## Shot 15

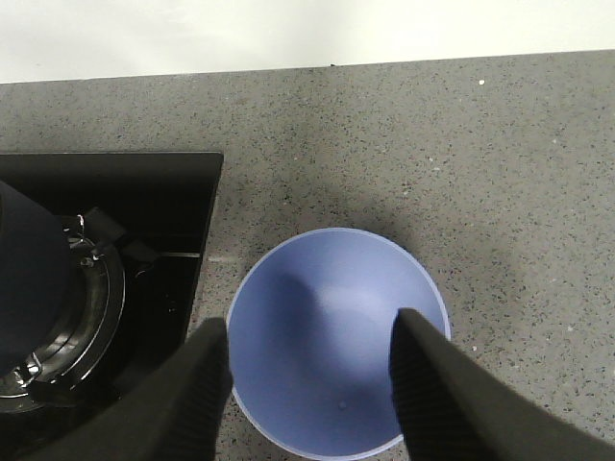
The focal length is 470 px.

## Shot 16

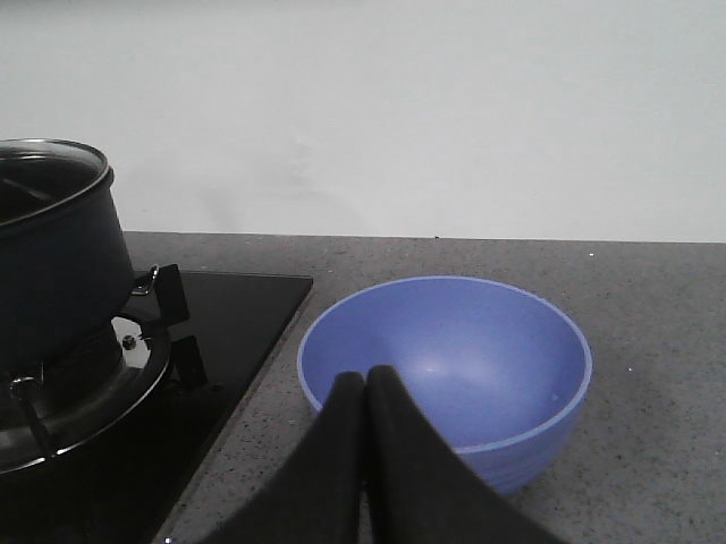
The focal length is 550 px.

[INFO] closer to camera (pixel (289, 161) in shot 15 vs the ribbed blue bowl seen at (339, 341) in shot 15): ribbed blue bowl seen at (339, 341) in shot 15
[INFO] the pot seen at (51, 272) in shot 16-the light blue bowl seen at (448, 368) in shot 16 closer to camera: pot
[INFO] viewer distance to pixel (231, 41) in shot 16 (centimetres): 53.6
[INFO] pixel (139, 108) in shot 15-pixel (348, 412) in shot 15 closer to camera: pixel (348, 412) in shot 15
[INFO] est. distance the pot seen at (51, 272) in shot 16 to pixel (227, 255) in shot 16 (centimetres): 27.2
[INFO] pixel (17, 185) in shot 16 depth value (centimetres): 40.4
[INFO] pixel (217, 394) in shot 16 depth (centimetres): 37.5
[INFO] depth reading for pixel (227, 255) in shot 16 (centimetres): 58.3
